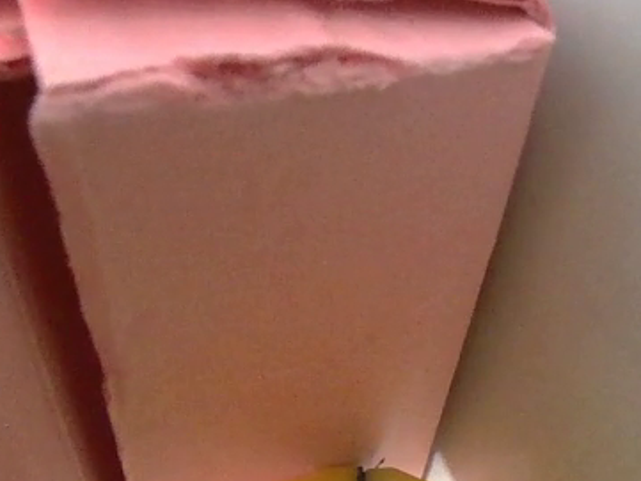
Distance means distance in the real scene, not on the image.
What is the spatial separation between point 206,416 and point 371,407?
0.022m

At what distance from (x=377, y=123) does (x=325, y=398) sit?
3.8 cm

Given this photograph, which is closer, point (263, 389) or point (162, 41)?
point (162, 41)

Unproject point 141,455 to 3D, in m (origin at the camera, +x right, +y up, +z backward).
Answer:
(-0.019, -0.023, -0.076)

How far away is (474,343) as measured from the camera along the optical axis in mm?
87

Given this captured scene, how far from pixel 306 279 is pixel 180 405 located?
19 mm

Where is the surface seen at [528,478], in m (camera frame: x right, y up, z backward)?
(0.024, -0.028, -0.080)

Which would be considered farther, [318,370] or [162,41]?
[318,370]

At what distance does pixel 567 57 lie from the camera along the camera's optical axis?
0.205 feet

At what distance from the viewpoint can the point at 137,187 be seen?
0.181 feet

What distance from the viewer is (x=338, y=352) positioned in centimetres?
7.8

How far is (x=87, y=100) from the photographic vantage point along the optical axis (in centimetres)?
4.9

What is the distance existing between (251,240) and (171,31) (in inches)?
0.75

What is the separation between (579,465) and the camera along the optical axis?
2.75 inches

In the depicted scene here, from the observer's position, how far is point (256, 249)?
6.4 cm

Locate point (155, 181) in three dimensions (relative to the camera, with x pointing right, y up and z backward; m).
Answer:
(-0.013, 0.005, -0.055)

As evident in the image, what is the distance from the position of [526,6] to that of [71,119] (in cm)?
4.0

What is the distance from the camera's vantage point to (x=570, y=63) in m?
0.062

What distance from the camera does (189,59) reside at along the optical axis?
53 millimetres
